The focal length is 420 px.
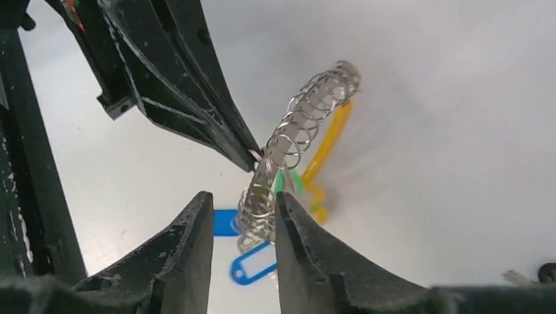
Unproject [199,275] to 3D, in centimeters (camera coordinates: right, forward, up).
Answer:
(-1.8, 9.8, -2.8)

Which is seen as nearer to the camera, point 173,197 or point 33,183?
point 173,197

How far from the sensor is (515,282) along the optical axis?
0.30 meters

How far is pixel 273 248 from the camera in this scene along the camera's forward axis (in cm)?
33.1

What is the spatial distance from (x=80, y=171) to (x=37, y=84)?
12.0cm

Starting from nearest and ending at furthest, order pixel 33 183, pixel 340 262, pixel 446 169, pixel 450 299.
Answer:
pixel 450 299 < pixel 340 262 < pixel 446 169 < pixel 33 183

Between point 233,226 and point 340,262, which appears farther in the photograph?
point 233,226

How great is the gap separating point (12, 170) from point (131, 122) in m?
0.12

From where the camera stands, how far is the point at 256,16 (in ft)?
1.39

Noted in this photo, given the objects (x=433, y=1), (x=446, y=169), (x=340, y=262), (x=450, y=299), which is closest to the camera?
(x=450, y=299)

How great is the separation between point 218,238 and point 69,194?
145mm

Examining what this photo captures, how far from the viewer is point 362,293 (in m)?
0.07

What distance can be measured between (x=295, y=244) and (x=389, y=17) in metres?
0.36

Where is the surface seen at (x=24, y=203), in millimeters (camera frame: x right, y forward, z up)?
(-232, 368, -43)

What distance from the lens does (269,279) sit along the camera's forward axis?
12.66 inches

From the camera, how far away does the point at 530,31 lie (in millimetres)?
383

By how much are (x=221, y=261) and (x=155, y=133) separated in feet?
0.44

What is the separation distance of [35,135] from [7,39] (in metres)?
0.14

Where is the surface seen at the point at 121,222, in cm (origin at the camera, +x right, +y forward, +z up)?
(-13.4, 35.2, -5.6)

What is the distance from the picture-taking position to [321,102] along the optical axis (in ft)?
0.84

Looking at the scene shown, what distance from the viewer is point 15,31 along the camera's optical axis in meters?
0.45

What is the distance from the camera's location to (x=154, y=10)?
204mm

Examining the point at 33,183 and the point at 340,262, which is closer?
the point at 340,262
